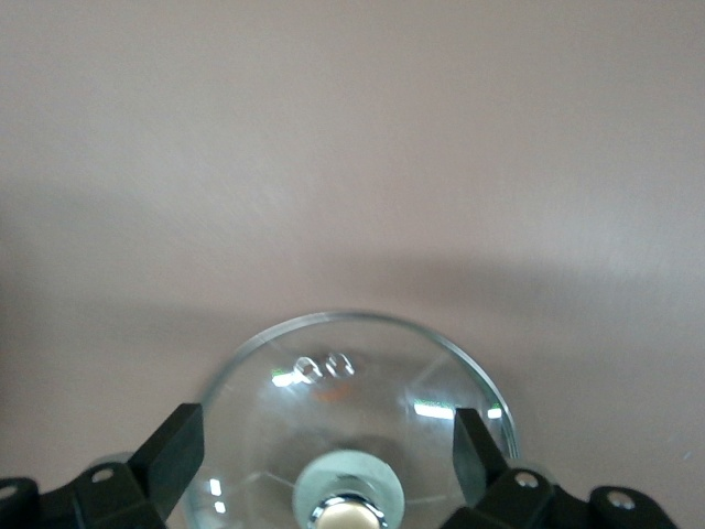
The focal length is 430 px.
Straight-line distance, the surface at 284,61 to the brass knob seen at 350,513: 11.3 inches.
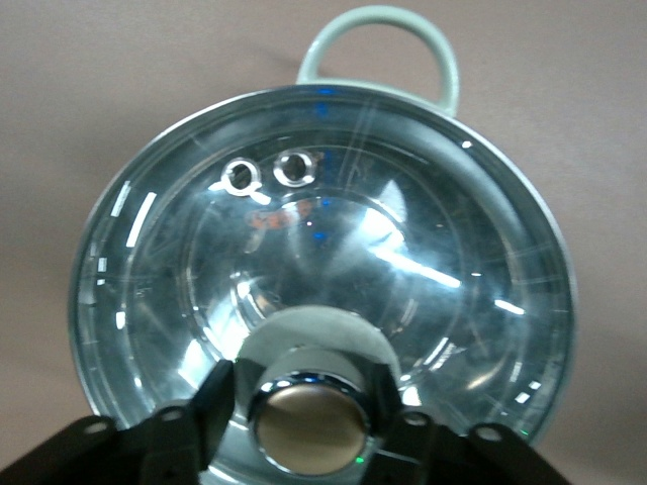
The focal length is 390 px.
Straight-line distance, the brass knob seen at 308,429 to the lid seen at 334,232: 4.2 inches.
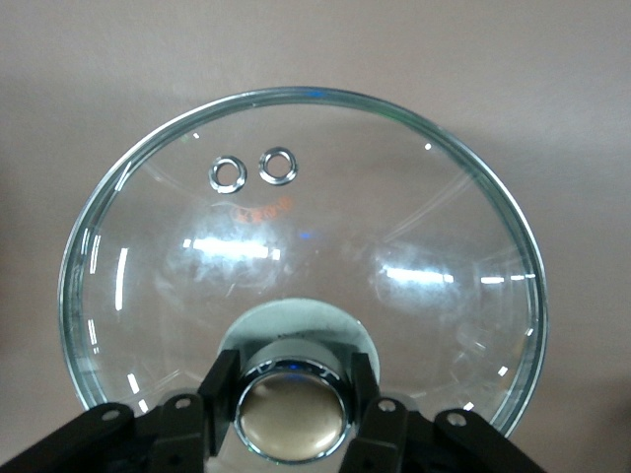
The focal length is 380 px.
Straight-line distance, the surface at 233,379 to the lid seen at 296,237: 4.8 inches.
